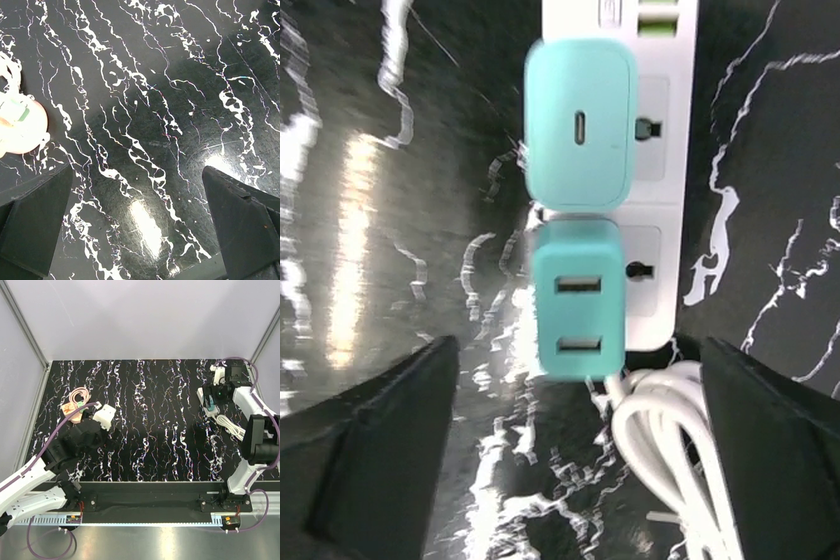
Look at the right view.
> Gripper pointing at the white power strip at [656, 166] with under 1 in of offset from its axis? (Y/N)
N.
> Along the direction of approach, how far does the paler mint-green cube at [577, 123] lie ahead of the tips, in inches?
1.1 in.
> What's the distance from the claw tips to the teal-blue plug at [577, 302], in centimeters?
2.0 cm.
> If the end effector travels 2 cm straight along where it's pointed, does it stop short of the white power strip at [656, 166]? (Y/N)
Y.
